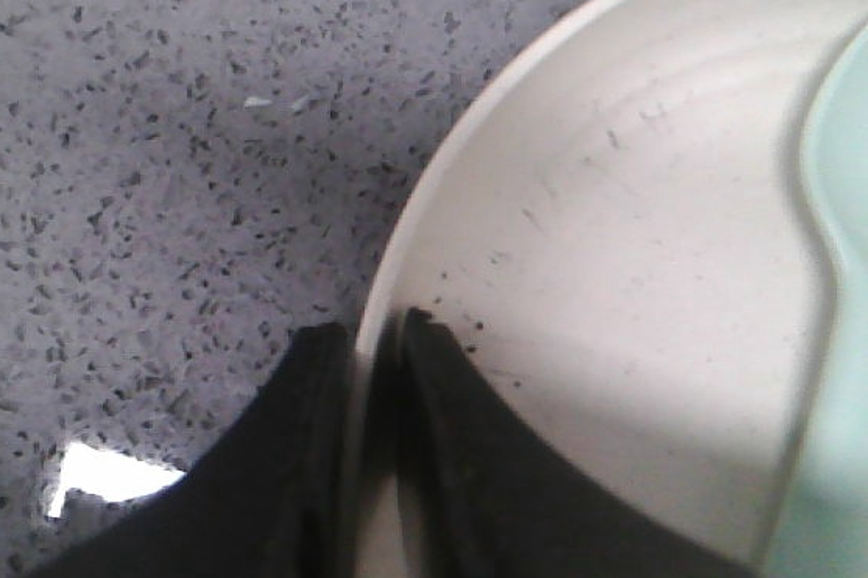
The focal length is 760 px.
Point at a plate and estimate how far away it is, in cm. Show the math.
Position in the image: (606, 229)
Edges: (451, 132), (816, 241)
Span in pixels = √((816 − 451)² + (241 − 132)²) = 381 px
Physical span ≈ 7.3 cm
Depth = focal length × physical span ÷ span in pixels = 760 × 7.3 ÷ 381 = 14.6 cm
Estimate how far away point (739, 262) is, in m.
0.146
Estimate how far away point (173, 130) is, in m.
0.148
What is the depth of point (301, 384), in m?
0.100
